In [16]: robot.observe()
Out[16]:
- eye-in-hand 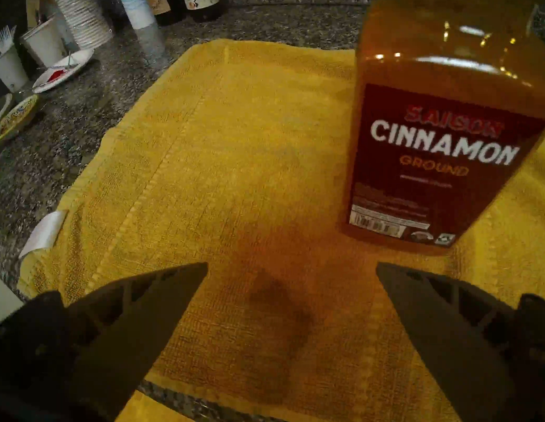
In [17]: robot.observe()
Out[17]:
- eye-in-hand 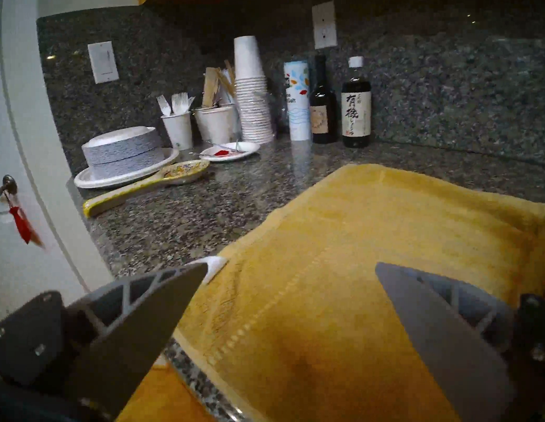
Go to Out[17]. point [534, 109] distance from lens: 35.9cm
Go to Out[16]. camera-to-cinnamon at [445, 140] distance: 8.2cm
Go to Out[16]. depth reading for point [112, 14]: 52.9cm
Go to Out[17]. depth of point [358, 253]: 25.3cm
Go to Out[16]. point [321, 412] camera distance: 12.1cm
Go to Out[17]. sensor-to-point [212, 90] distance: 82.5cm
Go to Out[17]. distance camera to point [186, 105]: 77.3cm
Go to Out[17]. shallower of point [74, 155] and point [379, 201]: point [379, 201]
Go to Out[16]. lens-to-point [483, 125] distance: 7.1cm
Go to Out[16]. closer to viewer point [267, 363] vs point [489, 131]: point [489, 131]
